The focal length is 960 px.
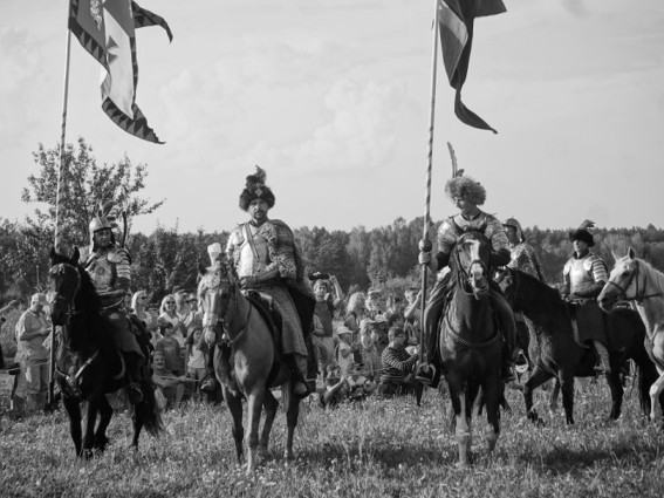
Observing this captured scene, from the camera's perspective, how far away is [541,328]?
45.3 feet

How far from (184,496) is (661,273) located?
6832 millimetres

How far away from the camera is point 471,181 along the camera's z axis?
432 inches

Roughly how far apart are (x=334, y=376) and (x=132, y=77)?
6.47m

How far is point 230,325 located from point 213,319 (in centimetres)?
52

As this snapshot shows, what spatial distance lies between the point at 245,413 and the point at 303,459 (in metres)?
3.97

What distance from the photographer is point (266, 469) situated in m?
9.80

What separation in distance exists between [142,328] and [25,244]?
20138mm

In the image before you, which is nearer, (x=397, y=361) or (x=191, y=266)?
(x=397, y=361)

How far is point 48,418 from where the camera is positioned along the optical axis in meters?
15.0

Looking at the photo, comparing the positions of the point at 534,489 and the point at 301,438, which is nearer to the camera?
the point at 534,489

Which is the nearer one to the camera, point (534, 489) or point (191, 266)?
point (534, 489)

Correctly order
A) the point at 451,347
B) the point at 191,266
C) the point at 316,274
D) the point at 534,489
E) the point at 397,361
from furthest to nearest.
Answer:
the point at 191,266 > the point at 397,361 > the point at 316,274 > the point at 451,347 > the point at 534,489

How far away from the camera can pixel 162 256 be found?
122 feet

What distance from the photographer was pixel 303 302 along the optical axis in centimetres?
1159

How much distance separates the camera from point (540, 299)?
13.7 metres

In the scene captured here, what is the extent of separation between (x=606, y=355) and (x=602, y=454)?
12.3 feet

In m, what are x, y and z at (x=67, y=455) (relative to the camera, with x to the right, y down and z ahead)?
(-3.16, 2.46, 11.48)

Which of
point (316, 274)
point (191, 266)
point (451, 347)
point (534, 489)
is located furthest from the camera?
point (191, 266)

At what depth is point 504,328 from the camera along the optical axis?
10.6 m

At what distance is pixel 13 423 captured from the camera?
48.4 feet

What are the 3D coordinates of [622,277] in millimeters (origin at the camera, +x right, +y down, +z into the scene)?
(3715, 360, 12386)

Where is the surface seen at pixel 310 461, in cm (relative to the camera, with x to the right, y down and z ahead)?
(-23, 232, 1053)
